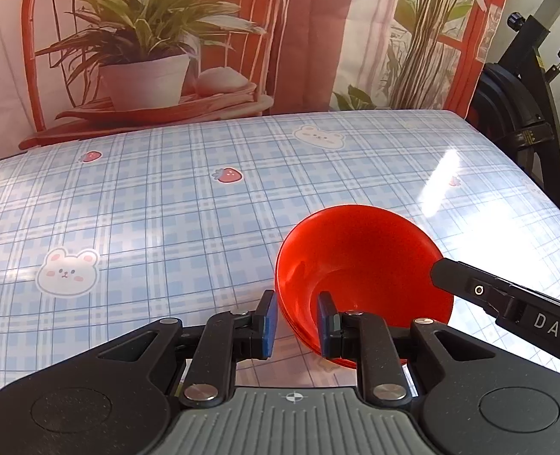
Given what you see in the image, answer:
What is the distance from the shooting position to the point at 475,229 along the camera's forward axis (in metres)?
0.31

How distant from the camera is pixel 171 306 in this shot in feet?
0.75

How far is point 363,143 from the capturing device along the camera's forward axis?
1.306 ft

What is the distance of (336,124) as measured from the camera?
42.8 cm

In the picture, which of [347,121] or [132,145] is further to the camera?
[347,121]

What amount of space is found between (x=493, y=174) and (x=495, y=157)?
6.5 centimetres

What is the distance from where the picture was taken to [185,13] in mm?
369

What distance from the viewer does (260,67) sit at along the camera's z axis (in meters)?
0.49

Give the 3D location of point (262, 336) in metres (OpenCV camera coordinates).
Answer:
(-0.006, 0.035, 0.099)

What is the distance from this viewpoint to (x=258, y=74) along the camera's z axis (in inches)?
19.56

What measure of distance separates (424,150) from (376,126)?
0.08 metres

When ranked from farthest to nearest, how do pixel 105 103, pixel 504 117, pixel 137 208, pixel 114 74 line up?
pixel 504 117
pixel 105 103
pixel 114 74
pixel 137 208

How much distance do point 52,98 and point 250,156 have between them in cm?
35.5

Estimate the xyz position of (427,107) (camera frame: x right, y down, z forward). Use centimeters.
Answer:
(32.8, -26.9, 62.6)

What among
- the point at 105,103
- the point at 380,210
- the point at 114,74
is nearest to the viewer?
the point at 380,210

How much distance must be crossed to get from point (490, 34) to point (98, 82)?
0.80 meters

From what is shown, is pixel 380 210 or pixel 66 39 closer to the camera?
pixel 380 210

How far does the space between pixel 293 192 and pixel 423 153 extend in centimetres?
21.0

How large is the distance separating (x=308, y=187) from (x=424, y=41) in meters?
0.44

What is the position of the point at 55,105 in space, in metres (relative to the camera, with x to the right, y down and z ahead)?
(-0.367, -0.193, 0.396)

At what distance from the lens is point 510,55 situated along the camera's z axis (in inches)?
22.41

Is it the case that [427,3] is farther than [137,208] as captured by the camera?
Yes

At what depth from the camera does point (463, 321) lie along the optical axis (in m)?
0.24
